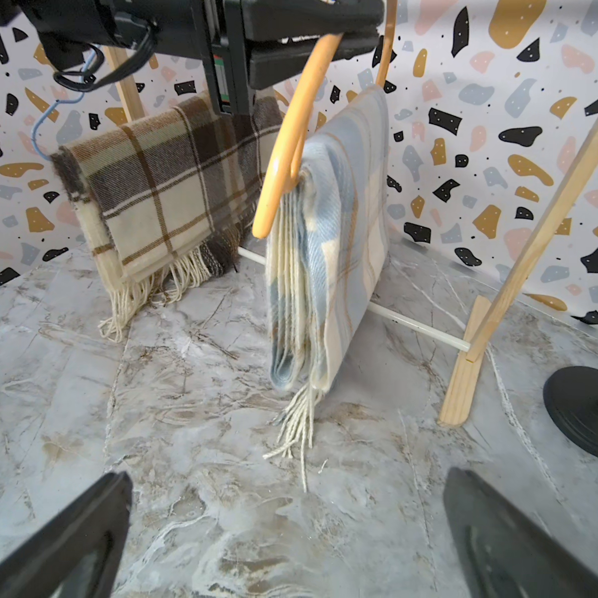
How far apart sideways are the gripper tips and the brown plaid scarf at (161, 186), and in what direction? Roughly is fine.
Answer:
Left by 0.18 m.
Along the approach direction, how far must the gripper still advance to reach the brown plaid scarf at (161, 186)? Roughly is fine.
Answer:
0.41 m.
